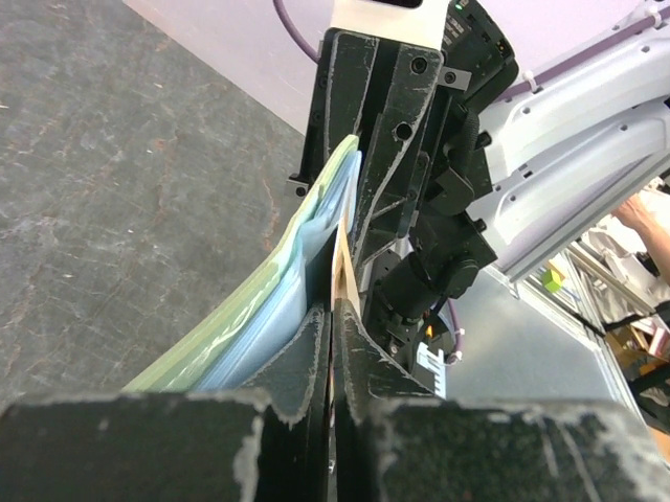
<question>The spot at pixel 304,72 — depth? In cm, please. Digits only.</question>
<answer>71.1</answer>
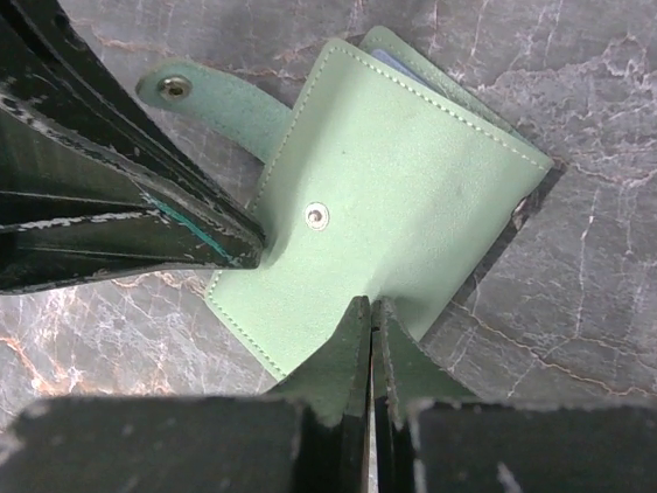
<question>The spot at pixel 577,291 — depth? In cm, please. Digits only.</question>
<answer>13.8</answer>
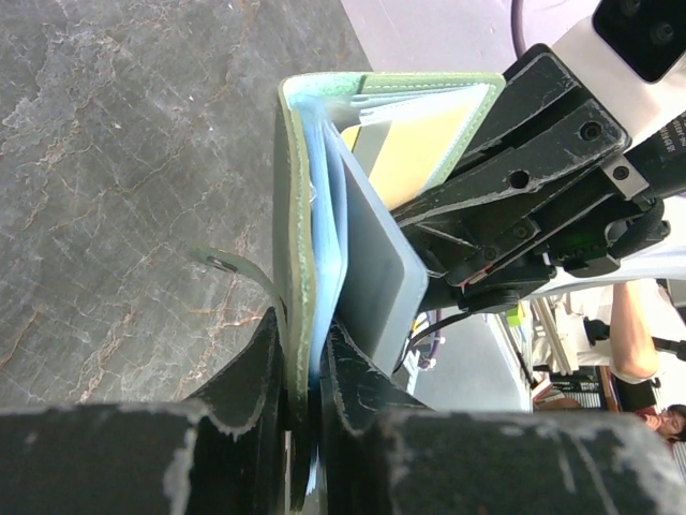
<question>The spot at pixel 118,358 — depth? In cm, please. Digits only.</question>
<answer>21.7</answer>
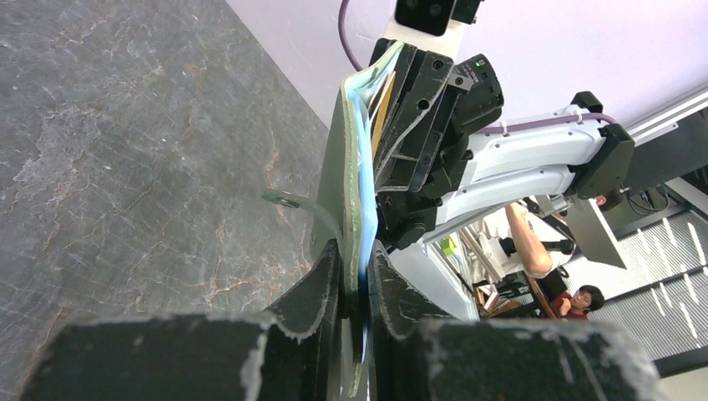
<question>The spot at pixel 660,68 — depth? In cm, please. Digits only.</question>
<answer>66.2</answer>
